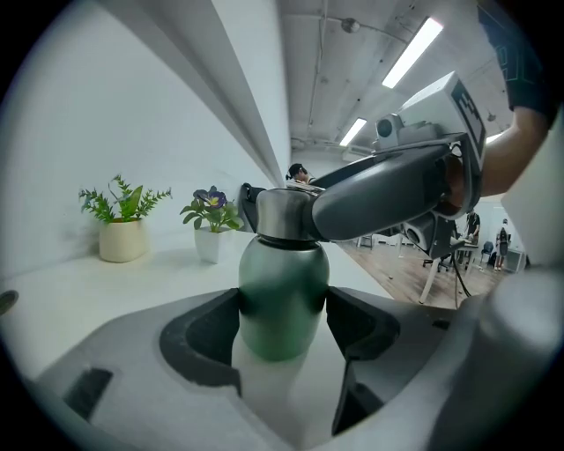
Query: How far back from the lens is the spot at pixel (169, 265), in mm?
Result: I'd say 211 mm.
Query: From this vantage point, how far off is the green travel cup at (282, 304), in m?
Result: It's 0.071 m away.
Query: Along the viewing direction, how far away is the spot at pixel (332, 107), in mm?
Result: 2365 mm, roughly.
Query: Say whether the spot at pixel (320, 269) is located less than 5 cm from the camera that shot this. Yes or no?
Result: No
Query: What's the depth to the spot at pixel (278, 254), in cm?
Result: It's 7.3 cm away.
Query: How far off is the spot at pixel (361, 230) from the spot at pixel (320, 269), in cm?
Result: Around 3.6 cm, point to point.
